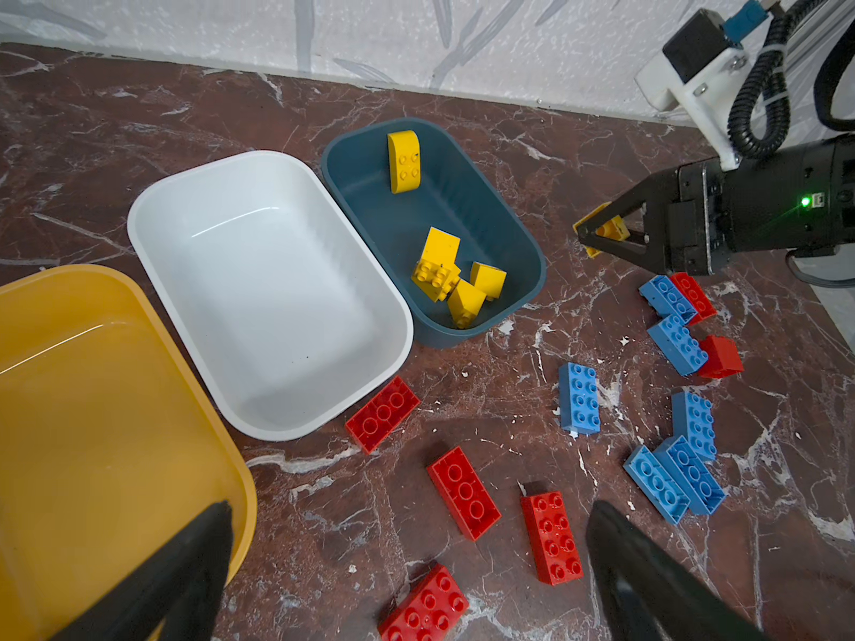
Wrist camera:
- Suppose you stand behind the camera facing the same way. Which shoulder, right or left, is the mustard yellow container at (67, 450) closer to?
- left
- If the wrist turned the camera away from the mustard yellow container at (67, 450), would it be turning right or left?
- right
